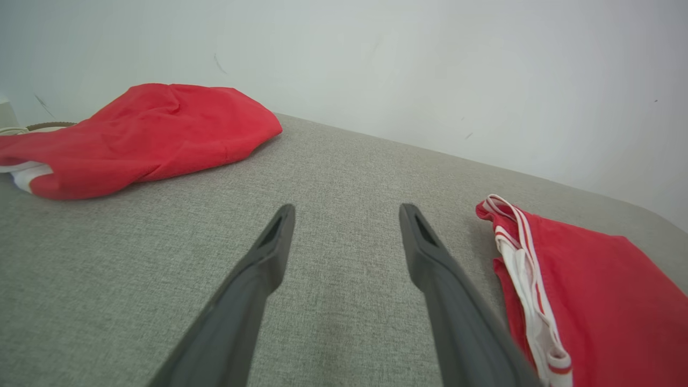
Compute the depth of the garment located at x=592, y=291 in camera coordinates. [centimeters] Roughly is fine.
Roughly 19 centimeters.
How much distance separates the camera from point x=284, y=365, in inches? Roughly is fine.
Close to 5 inches.
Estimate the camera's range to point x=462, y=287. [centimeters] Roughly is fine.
Somewhere near 7 centimeters.
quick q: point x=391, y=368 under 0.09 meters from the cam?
no
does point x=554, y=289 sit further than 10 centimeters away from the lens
yes
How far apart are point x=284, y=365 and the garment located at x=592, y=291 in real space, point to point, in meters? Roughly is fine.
~0.22 meters
